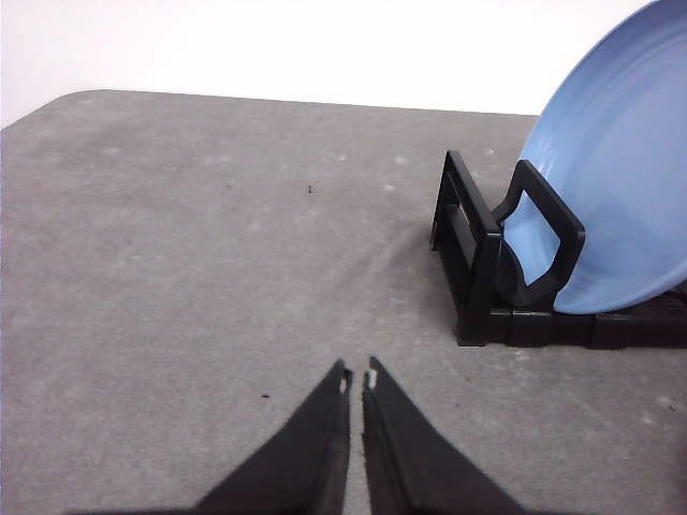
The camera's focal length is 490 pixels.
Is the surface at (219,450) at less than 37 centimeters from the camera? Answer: yes
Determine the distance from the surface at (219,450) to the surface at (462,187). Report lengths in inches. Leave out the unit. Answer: 8.0
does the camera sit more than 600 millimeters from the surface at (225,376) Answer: no
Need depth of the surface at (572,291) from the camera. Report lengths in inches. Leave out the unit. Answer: 12.0
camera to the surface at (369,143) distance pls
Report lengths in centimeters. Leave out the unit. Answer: 58.2
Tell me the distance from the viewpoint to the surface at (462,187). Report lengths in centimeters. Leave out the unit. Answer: 30.7
